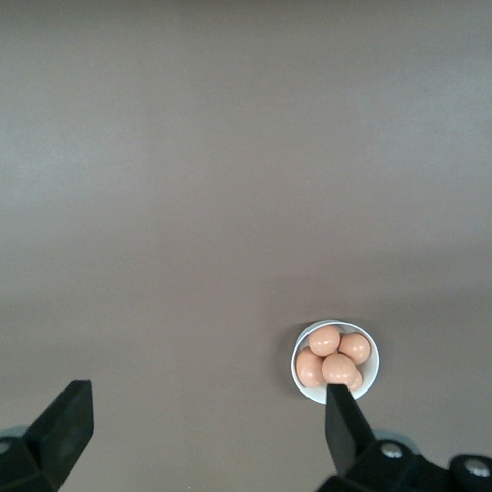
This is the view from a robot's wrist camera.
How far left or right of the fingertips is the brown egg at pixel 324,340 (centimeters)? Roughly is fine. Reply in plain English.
The horizontal offset in the image from the tool tip to the brown egg at pixel 324,340 is 13 centimeters to the right.
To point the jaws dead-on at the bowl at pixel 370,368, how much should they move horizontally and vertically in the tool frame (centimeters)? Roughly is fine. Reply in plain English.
To center the bowl at pixel 370,368 on the tool axis, the gripper moves 19 centimeters to the right and 15 centimeters down.
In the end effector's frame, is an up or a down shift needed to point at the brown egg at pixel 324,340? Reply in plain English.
For pointing at the brown egg at pixel 324,340, the required vertical shift in the end effector's frame is down.
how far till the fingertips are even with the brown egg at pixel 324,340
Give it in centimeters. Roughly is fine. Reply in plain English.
The forward offset of the brown egg at pixel 324,340 from the gripper's fingertips along the tool axis is 35 centimeters.
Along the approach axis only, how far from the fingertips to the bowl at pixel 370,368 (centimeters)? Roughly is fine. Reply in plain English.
To be level with the bowl at pixel 370,368, the gripper must still advance 36 centimeters.
